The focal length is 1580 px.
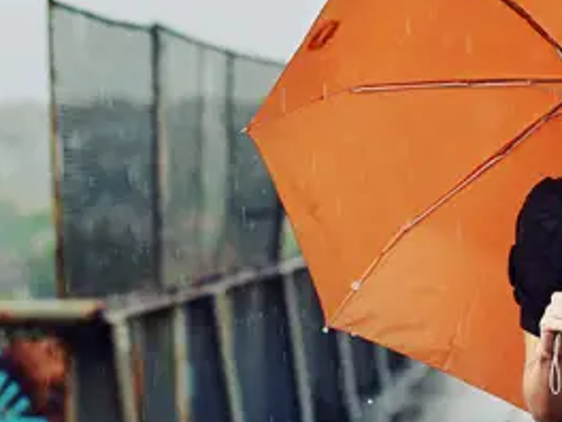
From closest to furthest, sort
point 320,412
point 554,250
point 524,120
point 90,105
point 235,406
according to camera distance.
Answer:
point 554,250, point 524,120, point 90,105, point 235,406, point 320,412

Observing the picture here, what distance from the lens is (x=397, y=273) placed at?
3.57 m

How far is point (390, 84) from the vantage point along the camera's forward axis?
141 inches

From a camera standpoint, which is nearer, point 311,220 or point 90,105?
point 311,220

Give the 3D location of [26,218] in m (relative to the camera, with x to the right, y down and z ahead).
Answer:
(-1.50, 0.04, 9.56)

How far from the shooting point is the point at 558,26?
333 centimetres

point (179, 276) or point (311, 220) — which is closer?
point (311, 220)

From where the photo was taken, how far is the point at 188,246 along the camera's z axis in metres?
8.62

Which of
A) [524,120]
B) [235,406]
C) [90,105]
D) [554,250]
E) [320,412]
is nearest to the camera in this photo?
[554,250]

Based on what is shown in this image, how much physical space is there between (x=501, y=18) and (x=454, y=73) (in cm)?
18

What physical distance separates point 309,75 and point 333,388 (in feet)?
28.4

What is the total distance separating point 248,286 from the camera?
383 inches

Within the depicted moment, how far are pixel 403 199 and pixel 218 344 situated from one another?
516 centimetres

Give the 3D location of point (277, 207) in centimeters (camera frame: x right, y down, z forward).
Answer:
(-2, -2, 1169)

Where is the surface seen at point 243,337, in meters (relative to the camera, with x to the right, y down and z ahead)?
(-0.22, 0.74, 9.35)

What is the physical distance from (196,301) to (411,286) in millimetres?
4941

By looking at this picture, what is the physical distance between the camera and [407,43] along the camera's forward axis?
3529mm

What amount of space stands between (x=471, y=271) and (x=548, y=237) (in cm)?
67

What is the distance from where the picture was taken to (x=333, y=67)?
361 centimetres

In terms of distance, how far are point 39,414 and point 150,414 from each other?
60cm

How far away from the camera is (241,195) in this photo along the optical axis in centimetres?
1030

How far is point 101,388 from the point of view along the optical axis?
6894 millimetres

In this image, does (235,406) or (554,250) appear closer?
(554,250)
